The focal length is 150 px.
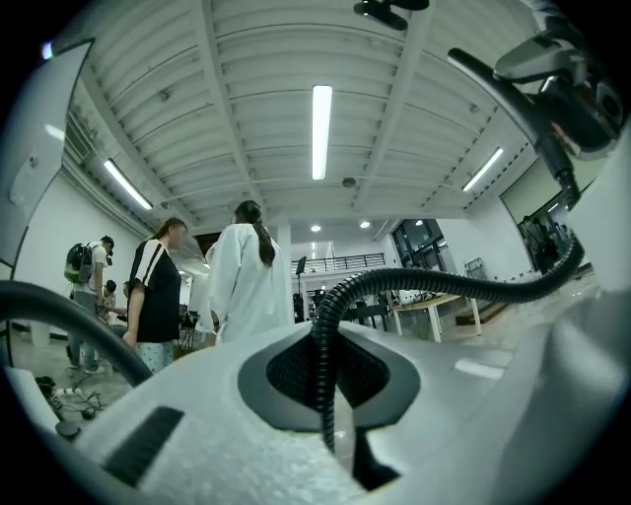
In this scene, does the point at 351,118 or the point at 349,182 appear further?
the point at 349,182

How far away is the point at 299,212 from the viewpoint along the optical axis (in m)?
2.926

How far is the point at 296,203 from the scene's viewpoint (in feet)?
9.308

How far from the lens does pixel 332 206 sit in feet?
9.861

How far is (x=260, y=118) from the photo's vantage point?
1.355 metres

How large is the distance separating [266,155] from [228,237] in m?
1.790

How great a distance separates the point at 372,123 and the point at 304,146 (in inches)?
37.69

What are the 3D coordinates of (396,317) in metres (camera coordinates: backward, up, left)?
(-2.301, -1.175, -1.330)

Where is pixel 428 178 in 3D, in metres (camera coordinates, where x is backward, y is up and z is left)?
(-2.422, 1.435, -2.154)

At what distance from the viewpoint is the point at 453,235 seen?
4013mm

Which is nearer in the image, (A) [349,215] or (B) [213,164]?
(B) [213,164]

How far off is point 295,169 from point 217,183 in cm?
134.1

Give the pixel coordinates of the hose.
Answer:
(434, 287)

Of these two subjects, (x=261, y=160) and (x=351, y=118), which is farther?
(x=261, y=160)

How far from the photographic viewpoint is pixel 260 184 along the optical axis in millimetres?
2291

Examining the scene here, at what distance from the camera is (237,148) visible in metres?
1.484

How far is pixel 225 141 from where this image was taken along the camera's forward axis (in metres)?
1.509

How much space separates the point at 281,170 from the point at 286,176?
0.451 ft
